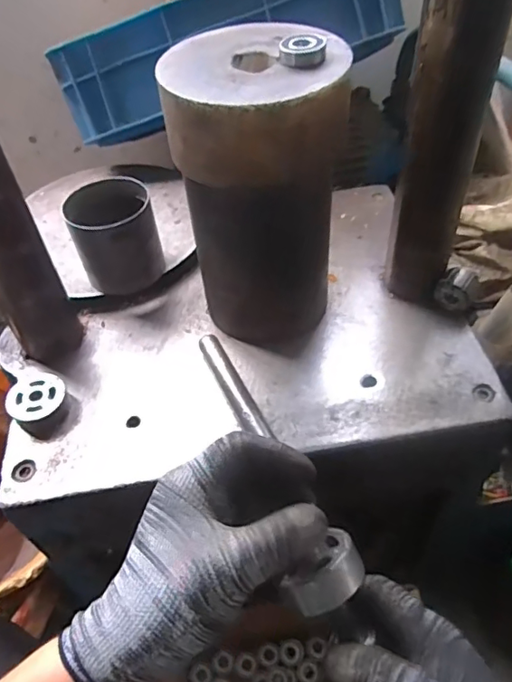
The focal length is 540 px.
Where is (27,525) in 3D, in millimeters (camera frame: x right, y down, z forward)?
(-205, 166, 489)

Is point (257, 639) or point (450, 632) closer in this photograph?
point (450, 632)

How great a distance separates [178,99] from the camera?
1.260ft

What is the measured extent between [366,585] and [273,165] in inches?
11.82

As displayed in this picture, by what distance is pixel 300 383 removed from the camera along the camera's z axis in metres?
0.52

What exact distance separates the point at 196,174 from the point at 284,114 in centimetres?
9.1

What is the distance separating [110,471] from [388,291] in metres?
0.34

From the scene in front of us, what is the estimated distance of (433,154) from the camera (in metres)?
0.47

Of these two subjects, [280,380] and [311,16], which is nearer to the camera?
[280,380]

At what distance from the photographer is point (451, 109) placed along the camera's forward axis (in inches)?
17.20

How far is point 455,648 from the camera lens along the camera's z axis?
302mm

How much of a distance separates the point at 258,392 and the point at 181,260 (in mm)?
197

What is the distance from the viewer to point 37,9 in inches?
33.37

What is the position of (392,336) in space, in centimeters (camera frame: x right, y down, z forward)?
(13.8, -0.4, 55.1)

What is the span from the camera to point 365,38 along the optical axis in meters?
0.64

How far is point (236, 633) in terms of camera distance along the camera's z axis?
29.12 inches

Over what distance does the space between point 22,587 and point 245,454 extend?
0.43 meters

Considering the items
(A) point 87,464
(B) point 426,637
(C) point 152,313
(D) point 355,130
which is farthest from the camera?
(D) point 355,130

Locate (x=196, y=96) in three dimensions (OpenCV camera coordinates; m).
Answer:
(-0.041, -0.169, 0.376)

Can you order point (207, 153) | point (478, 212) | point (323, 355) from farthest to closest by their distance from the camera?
point (478, 212) → point (323, 355) → point (207, 153)

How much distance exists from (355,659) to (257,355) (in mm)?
298

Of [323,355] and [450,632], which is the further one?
[323,355]

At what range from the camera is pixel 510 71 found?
0.62m
